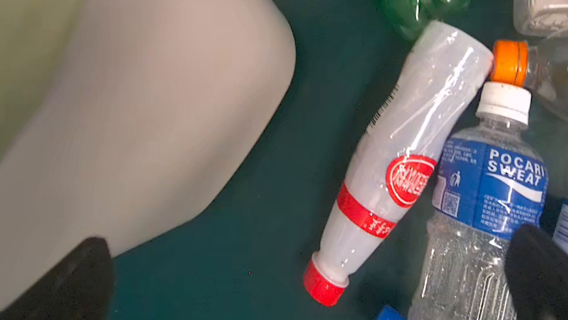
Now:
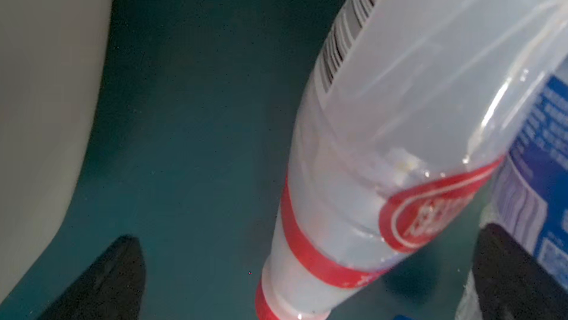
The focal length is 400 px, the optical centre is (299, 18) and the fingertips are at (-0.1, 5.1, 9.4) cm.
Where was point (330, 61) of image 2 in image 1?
[375, 118]
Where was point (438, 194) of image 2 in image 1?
[406, 162]
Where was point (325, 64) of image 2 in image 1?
[373, 120]
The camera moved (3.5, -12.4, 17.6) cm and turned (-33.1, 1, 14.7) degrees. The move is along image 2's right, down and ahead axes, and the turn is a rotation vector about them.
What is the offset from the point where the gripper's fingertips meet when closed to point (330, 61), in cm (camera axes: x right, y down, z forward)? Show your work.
In image 1: (375, 118)
Lens distortion: small, but non-square pixels can throw off triangulation
Depth ~ 9.4 cm
Right of the camera = (x - centre x) * depth / focal length = (330 - 299) * 9.4 / 400 = 0.7 cm
Down from the camera = (y - centre y) * depth / focal length = (61 - 18) * 9.4 / 400 = 1.0 cm
From the fingertips = (right, down, depth) - fingertips = (0.7, 1.0, 9.4) - (-0.1, 5.1, 9.4) = (0.8, -4.1, 0.0) cm
Would closing now pinch that exact spot? no
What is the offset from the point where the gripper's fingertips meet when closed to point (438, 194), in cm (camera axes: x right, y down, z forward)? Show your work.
In image 1: (406, 162)
Lens distortion: small
Without the rotation = (406, 162) rotated by (33.1, -1, -14.7) degrees = (399, -105)
Disparity in y = -105 - 194 = -299 px
Pixels from centre = -105 - 18 = -123 px
Depth = (focal length * move down - pixels from centre * move ahead) / disparity = (400 * (-12.4) - (-123) * 17.6) / (-299) = (-4960 - (-2164.8)) / (-299) = -2795.2 / (-299) = 9.3 cm
Right of the camera ~ 3.3 cm
Down from the camera ~ 3.8 cm
From the fingertips = (right, down, depth) - fingertips = (3.3, 3.8, 9.3) - (-0.1, 5.1, 9.4) = (3.4, -1.3, -0.1) cm
Would closing now pinch that exact spot? maybe
